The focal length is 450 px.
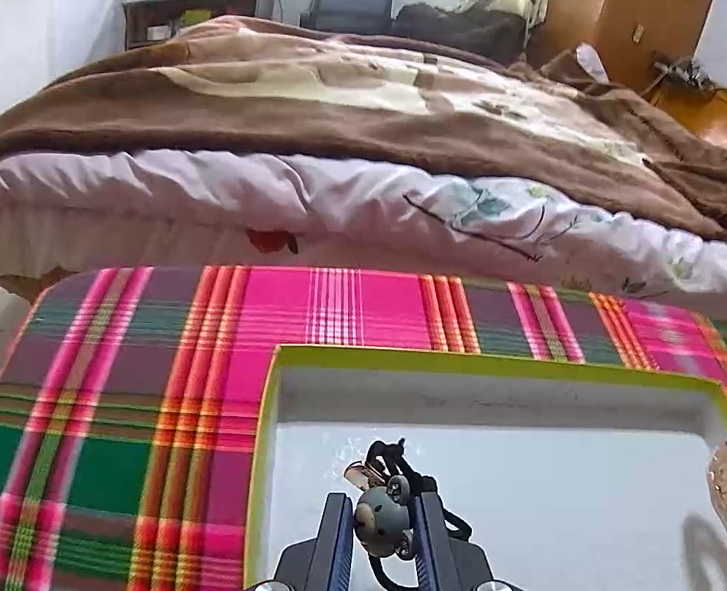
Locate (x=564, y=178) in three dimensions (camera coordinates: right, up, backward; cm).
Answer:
(34.2, 21.8, -71.5)

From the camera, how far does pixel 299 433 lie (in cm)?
20.0

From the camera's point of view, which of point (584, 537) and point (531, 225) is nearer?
point (584, 537)

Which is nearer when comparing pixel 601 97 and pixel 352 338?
pixel 352 338

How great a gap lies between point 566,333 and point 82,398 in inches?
11.85

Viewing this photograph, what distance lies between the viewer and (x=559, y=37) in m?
1.941

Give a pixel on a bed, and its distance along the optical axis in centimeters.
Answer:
(355, 118), 71.6 centimeters

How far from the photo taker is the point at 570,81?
5.305ft

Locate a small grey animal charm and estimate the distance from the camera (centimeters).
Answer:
(380, 521), 10.9 centimeters

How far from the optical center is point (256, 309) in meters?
0.263

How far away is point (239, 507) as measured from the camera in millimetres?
168

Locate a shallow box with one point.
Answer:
(274,433)

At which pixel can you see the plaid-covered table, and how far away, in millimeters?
(98, 463), 171 millimeters

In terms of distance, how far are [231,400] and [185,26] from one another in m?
2.466

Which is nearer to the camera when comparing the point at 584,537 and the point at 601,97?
the point at 584,537

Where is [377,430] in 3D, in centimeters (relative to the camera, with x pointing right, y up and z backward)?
(0.6, -6.3, -20.5)

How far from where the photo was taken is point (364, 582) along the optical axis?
14.7 centimetres

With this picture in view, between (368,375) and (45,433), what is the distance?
6.61 inches

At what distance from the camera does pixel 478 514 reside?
0.577 feet

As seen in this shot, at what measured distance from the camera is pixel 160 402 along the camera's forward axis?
7.97 inches

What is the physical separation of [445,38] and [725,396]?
227.5 centimetres
